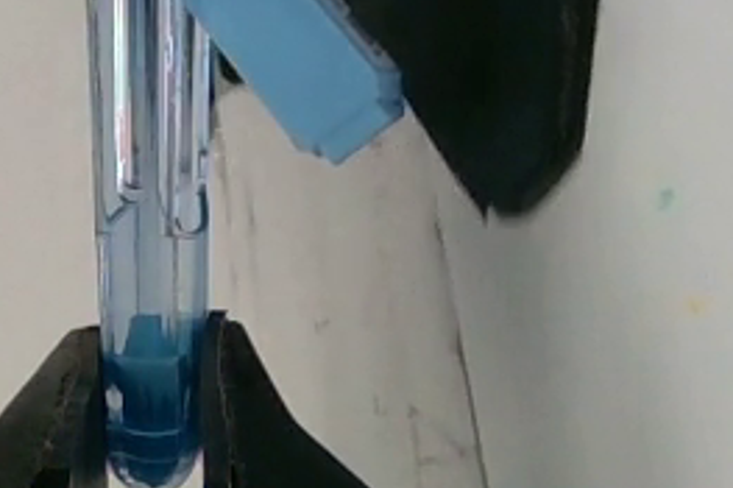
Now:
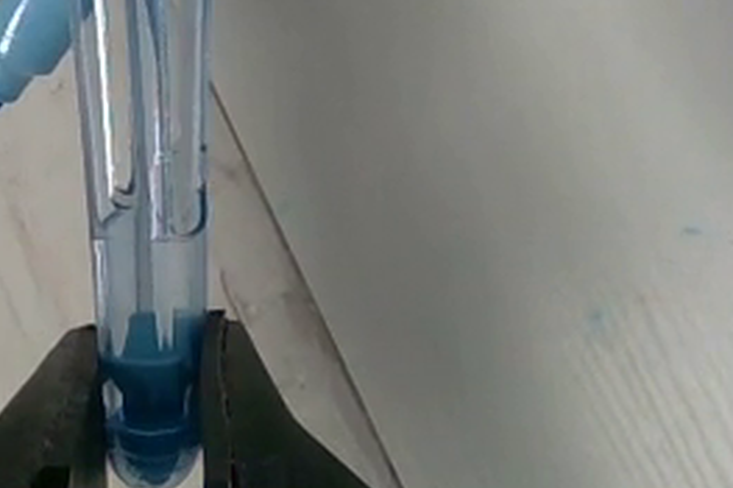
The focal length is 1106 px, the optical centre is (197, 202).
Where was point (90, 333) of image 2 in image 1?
on the gripper
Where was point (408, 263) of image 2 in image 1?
out of view
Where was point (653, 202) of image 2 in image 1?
out of view
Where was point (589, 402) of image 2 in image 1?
out of view
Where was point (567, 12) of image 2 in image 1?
out of view
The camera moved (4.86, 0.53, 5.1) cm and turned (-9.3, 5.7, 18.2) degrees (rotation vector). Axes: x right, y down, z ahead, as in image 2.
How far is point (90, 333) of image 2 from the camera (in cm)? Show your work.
In image 1: it moves with the camera, so can't triangulate
Depth by eye ~ 13.8 cm
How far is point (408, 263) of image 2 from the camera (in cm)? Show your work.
In image 1: out of view, so can't triangulate
Depth by eye ~ 28.0 cm
